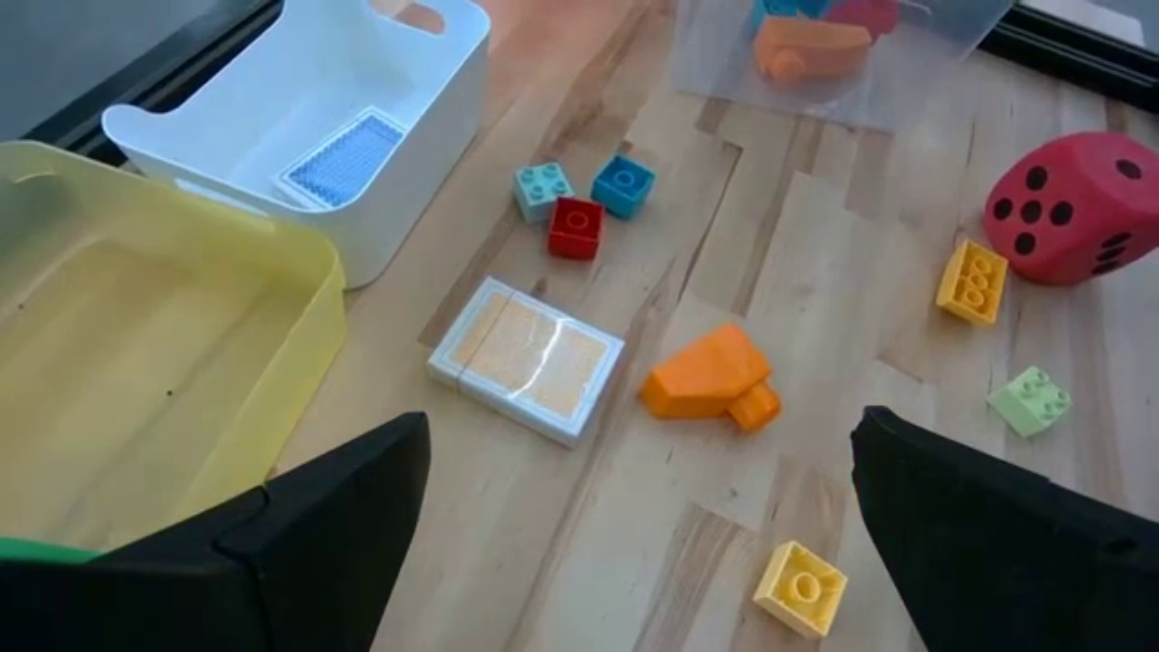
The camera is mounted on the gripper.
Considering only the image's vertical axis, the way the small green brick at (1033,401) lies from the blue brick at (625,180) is down.
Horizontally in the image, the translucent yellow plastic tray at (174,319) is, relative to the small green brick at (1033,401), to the left.
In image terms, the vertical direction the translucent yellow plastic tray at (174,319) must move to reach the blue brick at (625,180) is up.
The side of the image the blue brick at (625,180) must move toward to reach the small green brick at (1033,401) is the right.
